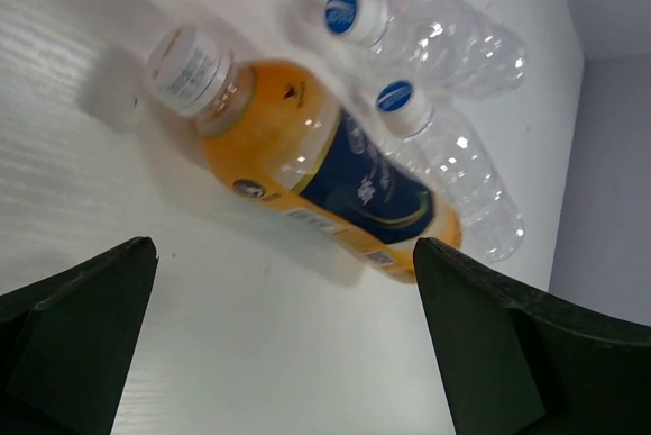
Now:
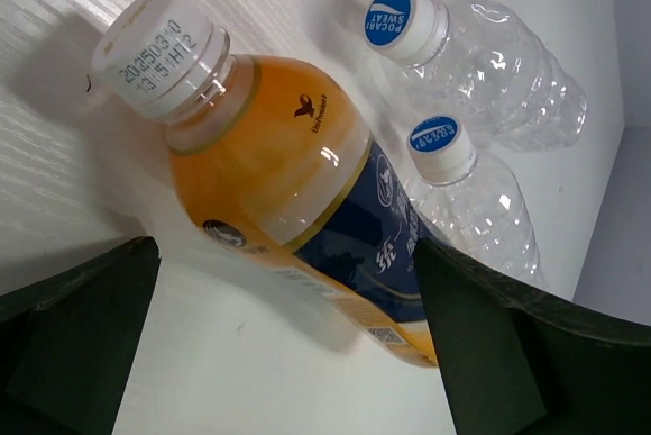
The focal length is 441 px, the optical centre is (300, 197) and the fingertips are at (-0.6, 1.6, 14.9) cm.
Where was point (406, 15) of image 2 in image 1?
[355, 8]
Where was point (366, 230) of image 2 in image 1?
[347, 173]
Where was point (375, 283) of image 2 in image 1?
[363, 214]
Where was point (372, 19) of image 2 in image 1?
[329, 15]
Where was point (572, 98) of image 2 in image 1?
[509, 47]
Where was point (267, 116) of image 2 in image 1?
[265, 102]
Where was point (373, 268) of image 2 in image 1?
[358, 201]
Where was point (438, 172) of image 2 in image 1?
[403, 126]
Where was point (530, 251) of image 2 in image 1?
[492, 179]
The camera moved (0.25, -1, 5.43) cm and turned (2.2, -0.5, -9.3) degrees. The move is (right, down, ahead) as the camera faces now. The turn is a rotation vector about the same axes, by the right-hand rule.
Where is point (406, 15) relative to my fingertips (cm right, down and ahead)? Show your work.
Match in image 1: (355, 8)
Lens distortion: small
Without the rotation = (355, 8) rotated by (-2.2, 0.5, 9.3) degrees = (386, 39)
Disparity in y = 39 - 15 = 24 px
Pixels from centre = 39 - 197 = -158 px
Depth = (focal length * move down - pixels from centre * move ahead) / disparity = (441 * (-1) - (-158) * 5.43) / 24 = (-441 - (-857.94)) / 24 = 416.94 / 24 = 17.4 cm
Right of the camera = (x - centre x) * depth / focal length = (406 - 300) * 17.4 / 441 = 4.2 cm
Down from the camera = (y - centre y) * depth / focal length = (15 - 197) * 17.4 / 441 = -7.2 cm
Offset = (right, down, depth) - fingertips = (4.2, -7.2, 17.4) - (-0.6, 1.6, 14.9) = (4.8, -8.8, 2.5) cm
If I closed now, would that point be between the fingertips? no
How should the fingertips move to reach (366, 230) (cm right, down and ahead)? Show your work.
Match in image 1: (347, 173)
Lens distortion: small
Without the rotation = (347, 173) rotated by (-2.2, 0.5, 9.3) degrees = (353, 198)
Disparity in y = 198 - 230 = -32 px
Pixels from centre = 198 - 197 = 1 px
Depth = (focal length * move down - pixels from centre * move ahead) / disparity = (441 * (-1) - 1 * 5.43) / (-32) = (-441 - 5.43) / (-32) = -446.43 / (-32) = 14.0 cm
Right of the camera = (x - centre x) * depth / focal length = (366 - 300) * 14.0 / 441 = 2.1 cm
Down from the camera = (y - centre y) * depth / focal length = (230 - 197) * 14.0 / 441 = 1.0 cm
Offset = (right, down, depth) - fingertips = (2.1, 1.0, 14.0) - (-0.6, 1.6, 14.9) = (2.7, -0.6, -0.9) cm
If I closed now, would that point be between the fingertips? maybe
